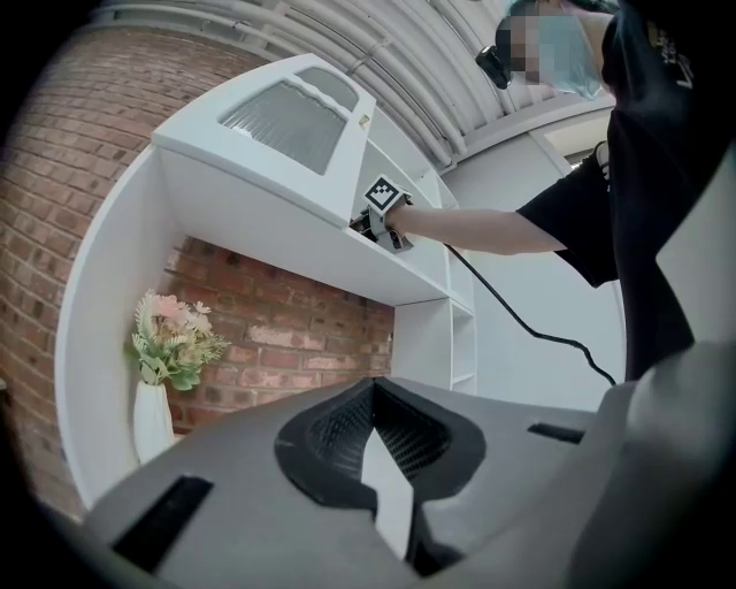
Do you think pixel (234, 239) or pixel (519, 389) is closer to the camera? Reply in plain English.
Pixel (234, 239) sits closer.
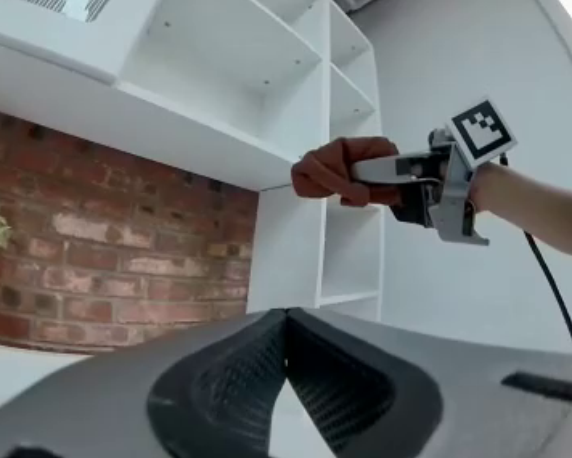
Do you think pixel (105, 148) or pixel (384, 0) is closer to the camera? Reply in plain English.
Pixel (105, 148) sits closer.
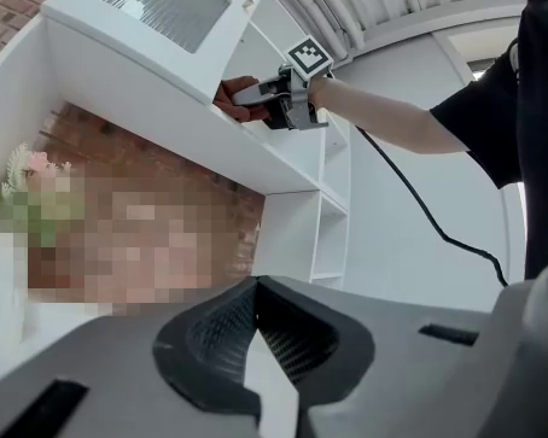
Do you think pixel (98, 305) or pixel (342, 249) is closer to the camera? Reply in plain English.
Pixel (98, 305) sits closer.
